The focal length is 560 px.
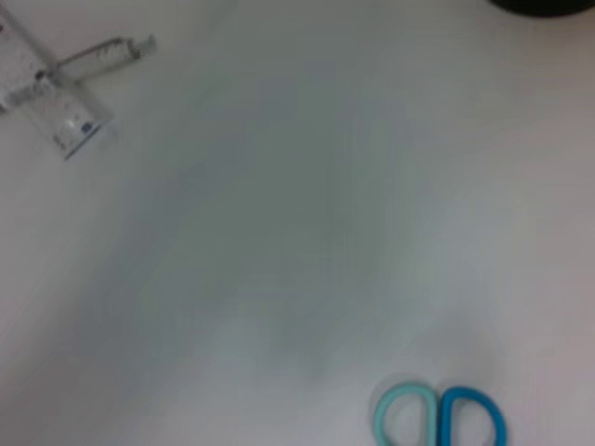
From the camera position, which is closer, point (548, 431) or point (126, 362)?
point (548, 431)

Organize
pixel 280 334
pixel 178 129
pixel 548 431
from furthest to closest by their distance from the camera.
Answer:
pixel 178 129, pixel 280 334, pixel 548 431

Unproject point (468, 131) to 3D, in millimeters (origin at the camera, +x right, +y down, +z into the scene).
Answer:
(75, -43, 259)

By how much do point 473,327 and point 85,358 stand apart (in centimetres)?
18.7

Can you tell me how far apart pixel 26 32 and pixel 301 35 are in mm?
165

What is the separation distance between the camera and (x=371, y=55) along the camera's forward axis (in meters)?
0.277

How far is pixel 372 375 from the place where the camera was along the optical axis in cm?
24.8

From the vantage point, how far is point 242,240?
27.4 centimetres

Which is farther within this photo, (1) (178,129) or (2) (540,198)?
(1) (178,129)

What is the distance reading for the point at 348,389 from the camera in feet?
0.819

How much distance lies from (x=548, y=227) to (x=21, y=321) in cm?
26.0

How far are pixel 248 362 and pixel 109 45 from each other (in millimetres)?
182

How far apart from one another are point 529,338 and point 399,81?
13.1 centimetres

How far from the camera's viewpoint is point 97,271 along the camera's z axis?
28.9cm

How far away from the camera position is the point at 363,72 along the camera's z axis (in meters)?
0.276

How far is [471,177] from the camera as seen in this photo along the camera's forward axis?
25.4 cm

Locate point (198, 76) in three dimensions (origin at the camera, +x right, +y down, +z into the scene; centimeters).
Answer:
(-5.5, -7.8, 29.7)

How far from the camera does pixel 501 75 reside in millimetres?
260

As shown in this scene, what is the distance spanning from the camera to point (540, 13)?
0.851 feet

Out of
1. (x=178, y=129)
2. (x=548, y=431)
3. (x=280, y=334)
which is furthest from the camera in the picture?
(x=178, y=129)

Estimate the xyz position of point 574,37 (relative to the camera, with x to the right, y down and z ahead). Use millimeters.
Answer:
(122, -84, 256)

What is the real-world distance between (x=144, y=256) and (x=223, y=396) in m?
0.080
